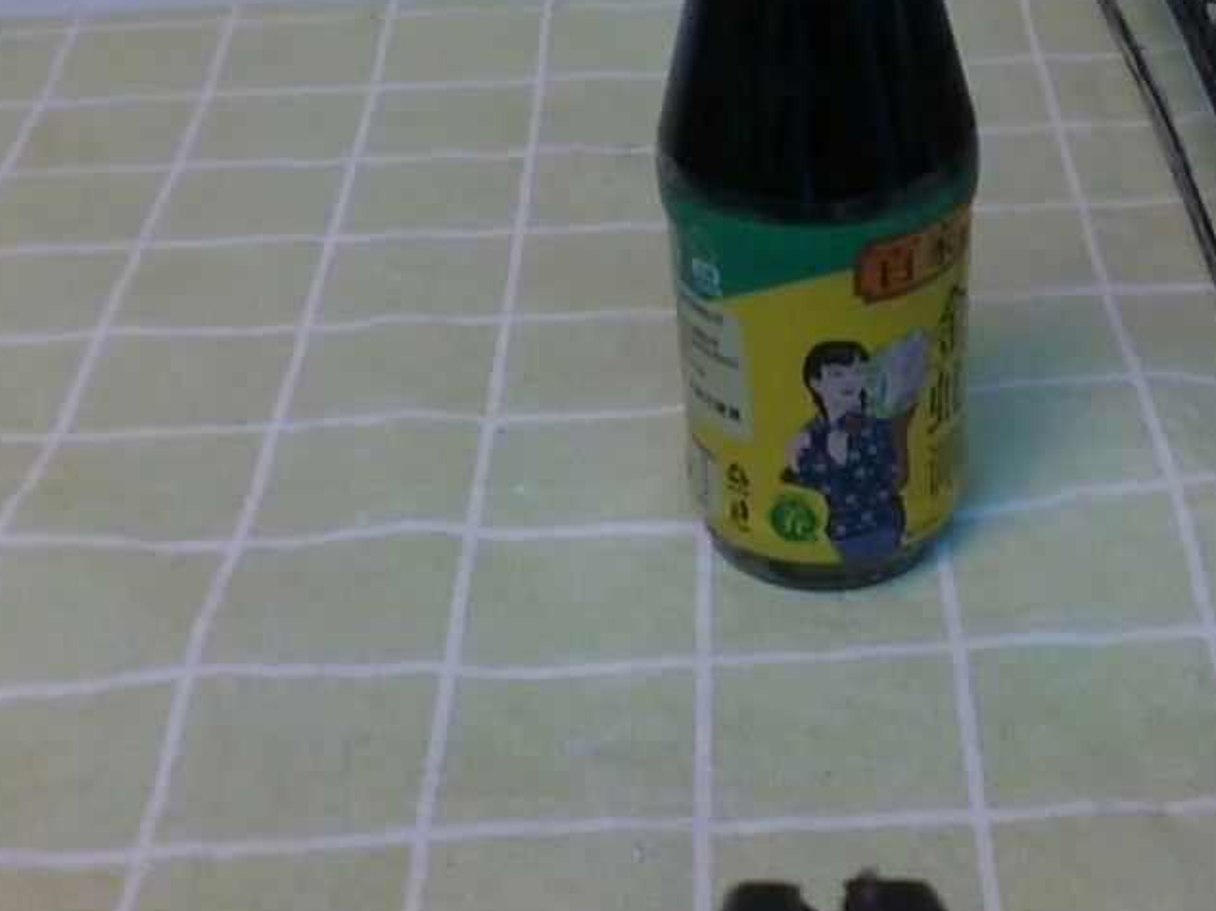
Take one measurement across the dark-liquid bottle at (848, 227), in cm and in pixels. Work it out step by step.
Real size ≈ 5.1 cm
Endpoints: (672, 227), (969, 227)
Apparent size = 969 - 672 = 297 px
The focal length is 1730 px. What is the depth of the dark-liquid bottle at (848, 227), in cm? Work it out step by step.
Distance = focal length × real size / apparent size = 1730 × 5.1 / 297 = 29.7 cm
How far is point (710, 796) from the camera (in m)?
0.305
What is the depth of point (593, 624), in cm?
33.8
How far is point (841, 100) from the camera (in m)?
0.275
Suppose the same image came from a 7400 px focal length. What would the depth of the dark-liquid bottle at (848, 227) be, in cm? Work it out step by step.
Distance = focal length × real size / apparent size = 7400 × 5.1 / 297 = 127.1 cm
